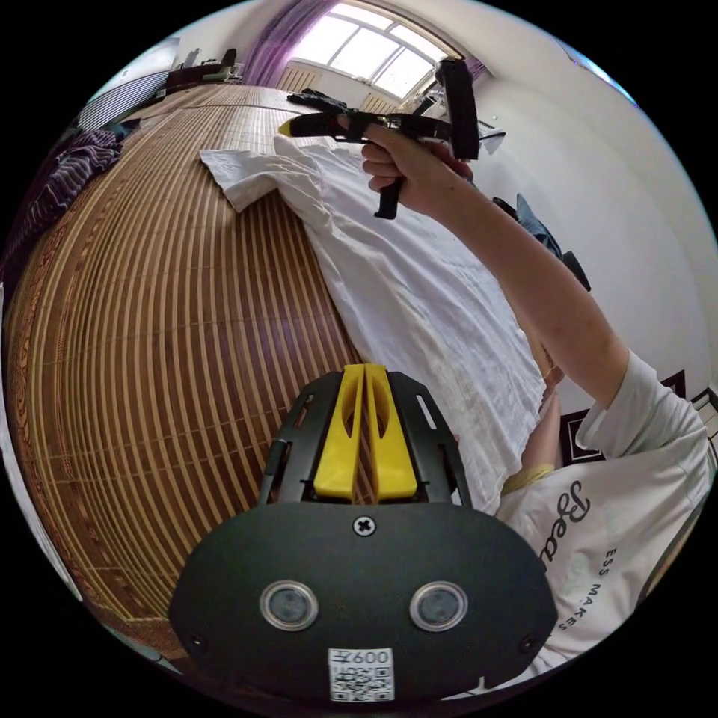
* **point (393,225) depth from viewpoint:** 43.8 cm
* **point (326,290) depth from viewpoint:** 29.7 cm
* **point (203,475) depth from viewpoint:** 14.8 cm
